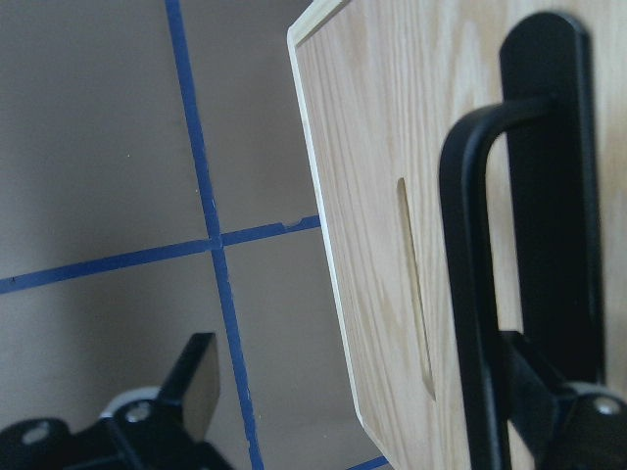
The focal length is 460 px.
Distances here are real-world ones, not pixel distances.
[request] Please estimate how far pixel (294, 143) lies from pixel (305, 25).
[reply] Around 8.3 cm.
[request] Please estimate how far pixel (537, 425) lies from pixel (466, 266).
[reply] Around 4.3 cm.
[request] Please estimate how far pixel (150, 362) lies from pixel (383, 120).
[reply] Around 24.3 cm.
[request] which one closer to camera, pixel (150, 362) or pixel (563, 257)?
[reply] Pixel (563, 257).
